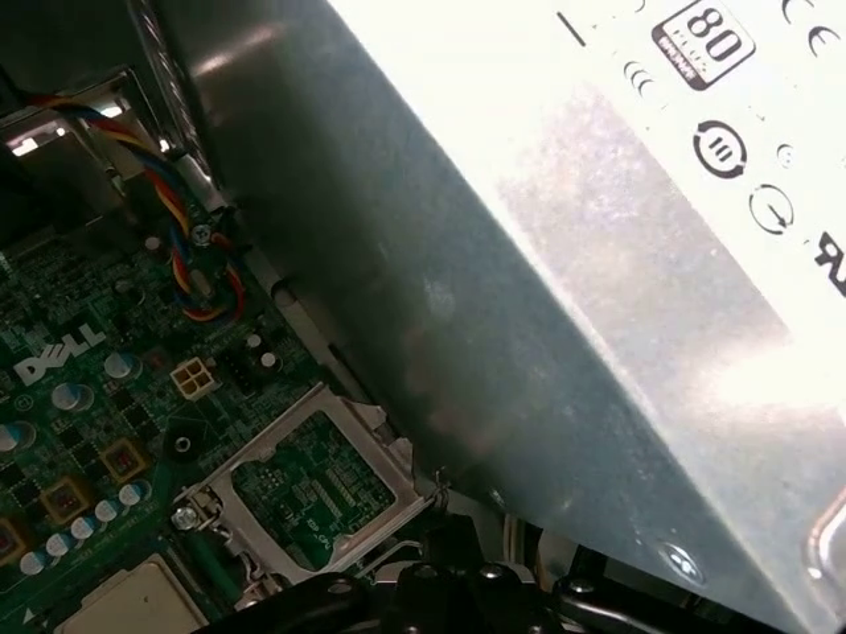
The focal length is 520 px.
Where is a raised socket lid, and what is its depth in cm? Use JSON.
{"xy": [306, 482], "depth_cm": 17.2}
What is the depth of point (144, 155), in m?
0.106
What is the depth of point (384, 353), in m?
0.126
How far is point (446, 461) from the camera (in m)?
0.145
